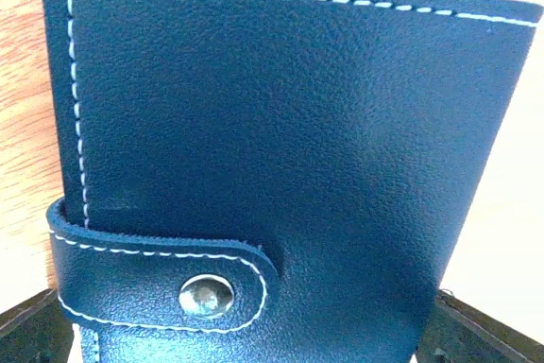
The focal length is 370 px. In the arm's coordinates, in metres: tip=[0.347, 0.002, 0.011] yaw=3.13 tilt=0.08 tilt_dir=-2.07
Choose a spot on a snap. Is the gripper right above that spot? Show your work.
Snap: pixel (206, 295)
Where the gripper would land: (241, 307)
Gap right in the picture ≈ -0.007 m
Gap up in the picture ≈ 0.022 m
Picture right, in the arm's axes = (cos(yaw), sin(yaw)) = (cos(3.13), sin(3.13)) = (-1.000, 0.012)
Picture up, in the arm's axes = (-sin(yaw), cos(yaw)) = (-0.012, -1.000)
Move = gap right × picture right + gap up × picture up = -0.007 × (-1.000, 0.012) + 0.022 × (-0.012, -1.000) = (0.007, -0.022) m
New position = tip + move = (0.347, 0.002) + (0.007, -0.022) = (0.354, -0.020) m
Distance to move = √(0.007² + (-0.022)²) = 0.023 m
Lined up (within 0.02 m)? 0.023 ≥ 0.02, so no
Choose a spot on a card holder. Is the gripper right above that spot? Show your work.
Card holder: pixel (261, 169)
Where the gripper would land: (241, 307)
Gap right in the picture ≈ 0.002 m
Gap up in the picture ≈ 0.045 m
Picture right, in the arm's axes = (cos(yaw), sin(yaw)) = (cos(3.13), sin(3.13)) = (-1.000, 0.012)
Picture up, in the arm's axes = (-sin(yaw), cos(yaw)) = (-0.012, -1.000)
Move = gap right × picture right + gap up × picture up = 0.002 × (-1.000, 0.012) + 0.045 × (-0.012, -1.000) = (-0.003, -0.045) m
New position = tip + move = (0.347, 0.002) + (-0.003, -0.045) = (0.344, -0.043) m
Distance to move = √((-0.003)² + (-0.045)²) = 0.045 m
Lined up (within 0.02 m)? 0.045 ≥ 0.02, so no
